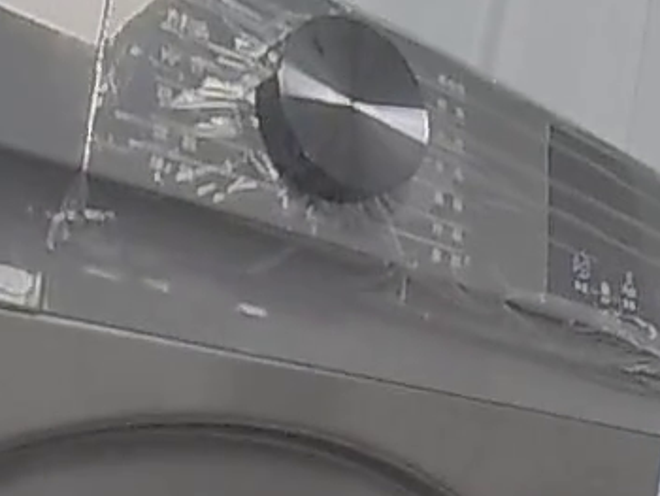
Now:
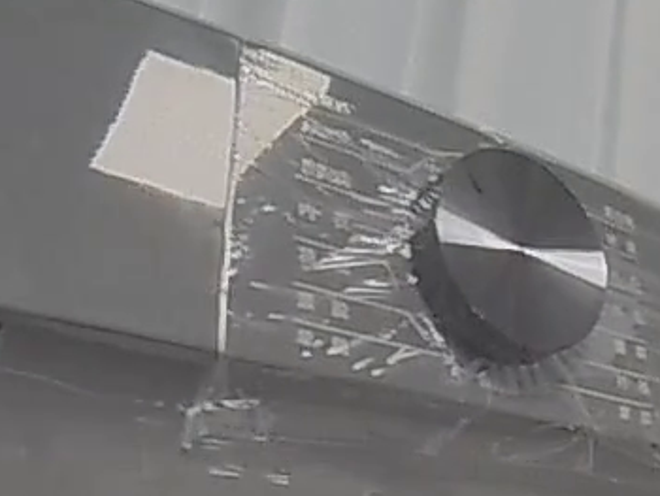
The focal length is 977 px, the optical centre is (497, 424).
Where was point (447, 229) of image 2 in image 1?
[289, 81]
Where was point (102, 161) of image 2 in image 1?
out of view
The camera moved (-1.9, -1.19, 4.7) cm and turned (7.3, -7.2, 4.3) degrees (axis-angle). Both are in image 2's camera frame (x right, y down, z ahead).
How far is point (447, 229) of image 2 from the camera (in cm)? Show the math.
Match in image 1: (289, 81)
Lens distortion: too large to triangulate
Depth by eye ~ 25.3 cm
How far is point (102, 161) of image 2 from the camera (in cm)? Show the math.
Match in image 1: out of view, so can't triangulate
Depth by eye ~ 20.5 cm
